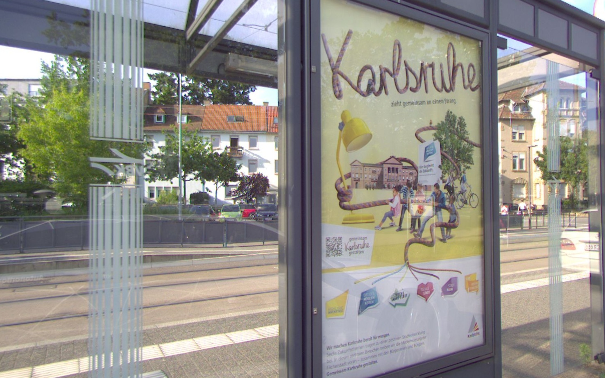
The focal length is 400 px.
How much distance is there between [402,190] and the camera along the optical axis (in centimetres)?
206

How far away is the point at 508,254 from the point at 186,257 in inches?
347

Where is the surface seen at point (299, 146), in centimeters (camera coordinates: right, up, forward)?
(-1, 17, 167)

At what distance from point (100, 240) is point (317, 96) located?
11886 millimetres

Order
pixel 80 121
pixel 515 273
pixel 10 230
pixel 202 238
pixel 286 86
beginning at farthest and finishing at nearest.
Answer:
1. pixel 202 238
2. pixel 10 230
3. pixel 515 273
4. pixel 286 86
5. pixel 80 121

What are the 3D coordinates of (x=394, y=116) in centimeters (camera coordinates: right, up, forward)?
(47, 36, 206)

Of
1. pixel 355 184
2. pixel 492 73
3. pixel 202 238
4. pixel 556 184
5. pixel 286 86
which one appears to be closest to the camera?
pixel 286 86

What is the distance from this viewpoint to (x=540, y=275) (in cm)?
638

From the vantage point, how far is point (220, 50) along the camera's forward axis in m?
1.58

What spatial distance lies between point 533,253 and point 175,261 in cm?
997

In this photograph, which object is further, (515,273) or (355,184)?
(515,273)

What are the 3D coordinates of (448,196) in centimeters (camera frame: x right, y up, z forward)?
(82, -4, 224)

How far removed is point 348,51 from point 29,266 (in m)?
9.47

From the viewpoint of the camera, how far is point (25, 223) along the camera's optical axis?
36.3ft

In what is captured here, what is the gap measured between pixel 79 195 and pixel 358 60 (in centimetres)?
128

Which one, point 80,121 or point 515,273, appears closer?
point 80,121

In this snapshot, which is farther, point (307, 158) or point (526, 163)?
point (526, 163)

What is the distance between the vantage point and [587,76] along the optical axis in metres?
3.19

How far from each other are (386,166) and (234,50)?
2.94ft

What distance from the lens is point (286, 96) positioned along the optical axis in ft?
5.21

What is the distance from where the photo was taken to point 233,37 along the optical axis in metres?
1.64

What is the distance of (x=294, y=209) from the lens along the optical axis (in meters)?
1.68

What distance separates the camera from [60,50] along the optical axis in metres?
1.32
